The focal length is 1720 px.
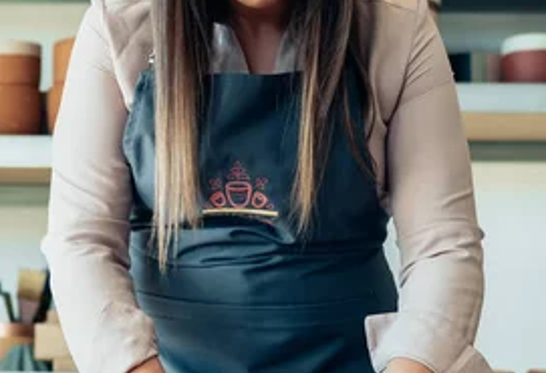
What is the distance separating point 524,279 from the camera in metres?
3.38

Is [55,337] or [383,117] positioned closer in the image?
[383,117]

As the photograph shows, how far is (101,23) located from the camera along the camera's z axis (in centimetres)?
173

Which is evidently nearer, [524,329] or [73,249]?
[73,249]

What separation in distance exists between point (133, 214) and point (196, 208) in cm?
9

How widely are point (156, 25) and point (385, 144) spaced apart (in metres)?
0.26

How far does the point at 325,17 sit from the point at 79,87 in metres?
0.26

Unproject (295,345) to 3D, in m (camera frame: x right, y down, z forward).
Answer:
(0.02, 0.16, 1.74)

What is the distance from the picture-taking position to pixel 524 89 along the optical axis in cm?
304

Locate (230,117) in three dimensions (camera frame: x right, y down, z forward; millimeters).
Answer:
(-42, -68, 1722)

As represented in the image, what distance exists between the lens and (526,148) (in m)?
3.41

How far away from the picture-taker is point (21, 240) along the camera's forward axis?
336 centimetres

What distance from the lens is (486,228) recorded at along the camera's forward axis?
3.38 meters

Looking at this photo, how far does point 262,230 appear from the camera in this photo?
1729 mm

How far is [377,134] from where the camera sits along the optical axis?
1.74 metres

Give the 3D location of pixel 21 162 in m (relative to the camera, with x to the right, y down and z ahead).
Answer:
(-0.44, -0.04, 3.01)

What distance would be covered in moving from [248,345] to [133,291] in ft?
0.43

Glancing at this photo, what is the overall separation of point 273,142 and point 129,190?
0.15 metres

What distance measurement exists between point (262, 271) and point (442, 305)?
21 centimetres

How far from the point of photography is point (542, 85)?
120 inches

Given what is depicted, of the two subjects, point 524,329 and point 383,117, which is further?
point 524,329
